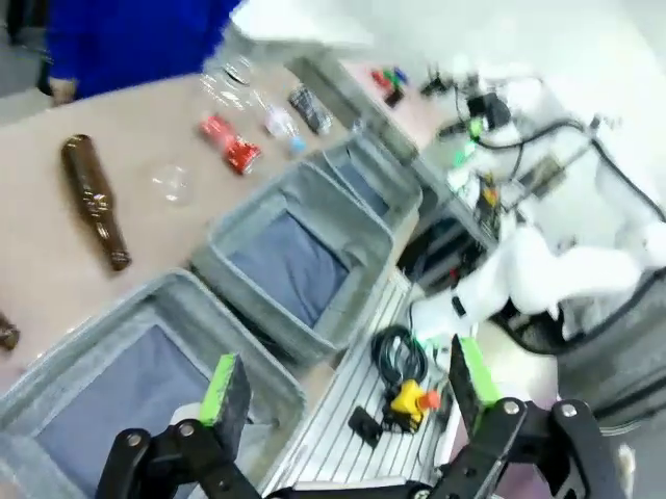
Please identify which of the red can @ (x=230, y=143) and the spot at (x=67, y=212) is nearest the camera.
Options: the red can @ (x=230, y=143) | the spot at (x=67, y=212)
the spot at (x=67, y=212)
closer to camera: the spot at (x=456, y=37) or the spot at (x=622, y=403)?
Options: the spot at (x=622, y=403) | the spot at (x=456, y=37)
the spot at (x=622, y=403)
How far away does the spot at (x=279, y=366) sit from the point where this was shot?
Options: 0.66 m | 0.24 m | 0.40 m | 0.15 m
0.40 m
